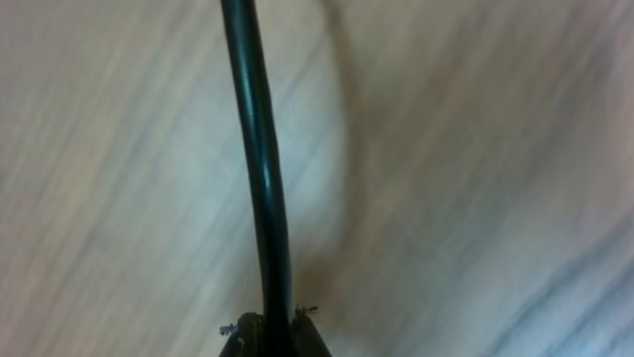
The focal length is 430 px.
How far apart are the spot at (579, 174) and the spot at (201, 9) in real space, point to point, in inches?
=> Going straight from the spot at (579, 174) to the spot at (201, 9) covers 4.6 inches.
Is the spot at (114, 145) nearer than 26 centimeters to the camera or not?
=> Yes.
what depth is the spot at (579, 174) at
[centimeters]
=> The range from the camera to the spot at (579, 174) is 12.1 centimeters.
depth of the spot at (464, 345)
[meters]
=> From where the picture was taken, the spot at (464, 345) is about 0.128 meters away.
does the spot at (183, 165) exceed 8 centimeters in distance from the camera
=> Yes.
